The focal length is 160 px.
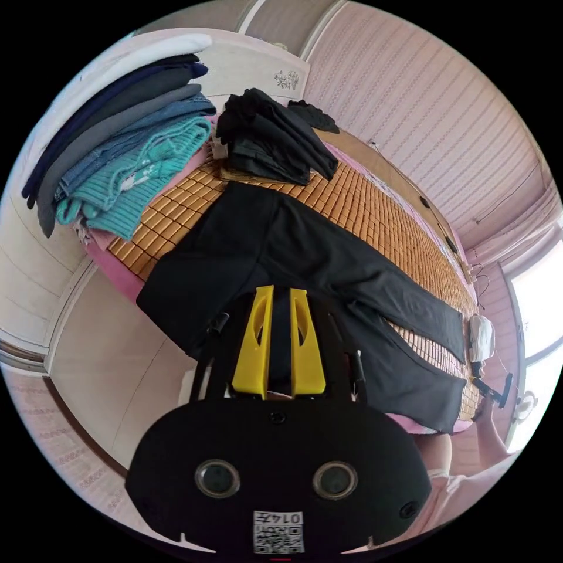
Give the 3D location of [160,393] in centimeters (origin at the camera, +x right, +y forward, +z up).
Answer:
(-57.6, 54.0, -49.9)

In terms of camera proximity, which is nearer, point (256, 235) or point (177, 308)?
point (177, 308)

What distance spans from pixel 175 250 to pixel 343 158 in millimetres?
945

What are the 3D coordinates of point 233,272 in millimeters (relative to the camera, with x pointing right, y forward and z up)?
(-79, 254, 22)

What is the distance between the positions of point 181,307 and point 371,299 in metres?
0.349

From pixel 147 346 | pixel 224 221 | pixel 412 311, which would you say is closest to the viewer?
pixel 224 221

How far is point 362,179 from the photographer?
2.154ft

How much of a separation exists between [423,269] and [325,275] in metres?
0.534

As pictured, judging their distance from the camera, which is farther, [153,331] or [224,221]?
[153,331]

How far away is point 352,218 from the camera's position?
457 millimetres

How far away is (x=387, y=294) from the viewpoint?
1.209 ft

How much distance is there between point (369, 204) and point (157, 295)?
2.326 feet

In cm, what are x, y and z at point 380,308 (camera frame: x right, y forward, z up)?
(21.0, 31.8, -4.7)

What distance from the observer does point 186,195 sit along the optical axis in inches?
12.16

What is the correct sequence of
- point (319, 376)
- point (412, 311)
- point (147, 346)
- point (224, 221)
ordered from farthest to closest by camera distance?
1. point (147, 346)
2. point (412, 311)
3. point (224, 221)
4. point (319, 376)

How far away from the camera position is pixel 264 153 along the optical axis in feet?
1.020

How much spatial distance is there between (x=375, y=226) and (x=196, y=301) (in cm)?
57.0

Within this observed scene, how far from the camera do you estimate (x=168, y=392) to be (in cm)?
55.8

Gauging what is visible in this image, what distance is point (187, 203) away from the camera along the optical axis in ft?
0.988

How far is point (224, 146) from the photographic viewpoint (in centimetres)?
30.9

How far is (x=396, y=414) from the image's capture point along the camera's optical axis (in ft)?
0.847

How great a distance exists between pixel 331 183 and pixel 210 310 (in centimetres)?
56.2

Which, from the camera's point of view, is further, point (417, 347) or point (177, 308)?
point (417, 347)
